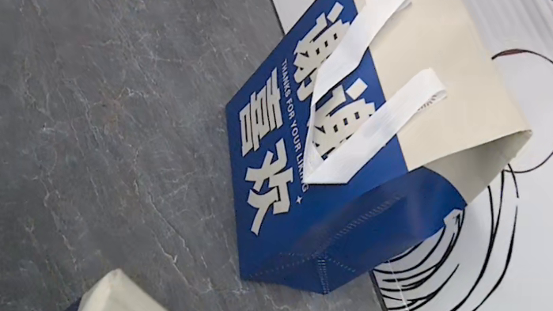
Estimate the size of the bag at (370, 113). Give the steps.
Physical span ≈ 25.1 cm
Opposite edges: (233, 184), (488, 53)
Span in pixels = √((488 − 233)² + (184 − 53)²) = 287 px
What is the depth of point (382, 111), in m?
0.40
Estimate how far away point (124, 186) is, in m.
0.47
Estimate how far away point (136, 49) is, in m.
0.55
